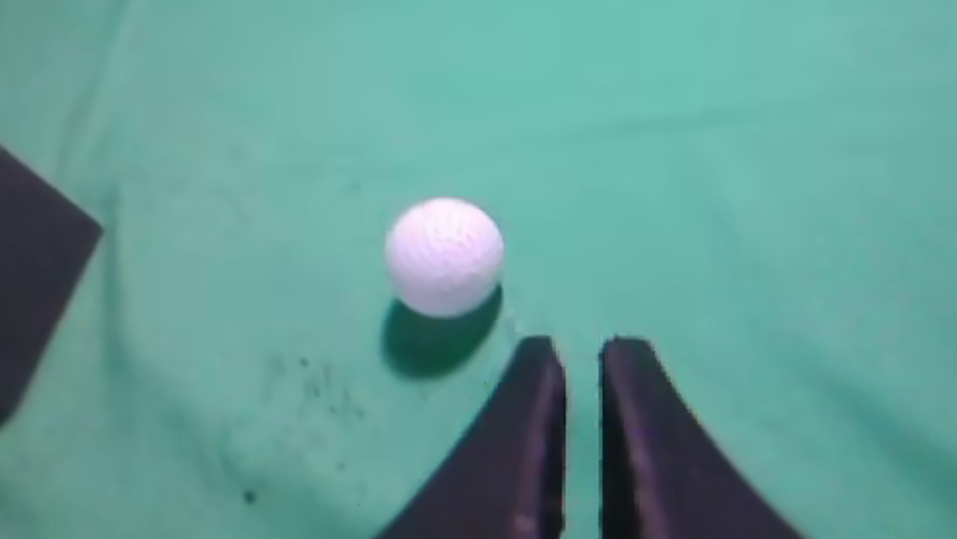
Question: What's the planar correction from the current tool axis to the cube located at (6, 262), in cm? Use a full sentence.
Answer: Move the gripper 19.6 cm to the left and 10.9 cm down.

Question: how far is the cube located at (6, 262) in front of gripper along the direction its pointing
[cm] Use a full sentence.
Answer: In the pointing direction, the distance still to close between the jaws and the cube located at (6, 262) is 19.4 cm.

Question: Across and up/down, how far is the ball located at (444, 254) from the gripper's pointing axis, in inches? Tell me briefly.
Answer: Shift 1.5 in to the left and 3.4 in down.

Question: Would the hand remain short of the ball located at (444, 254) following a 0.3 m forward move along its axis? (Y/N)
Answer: N

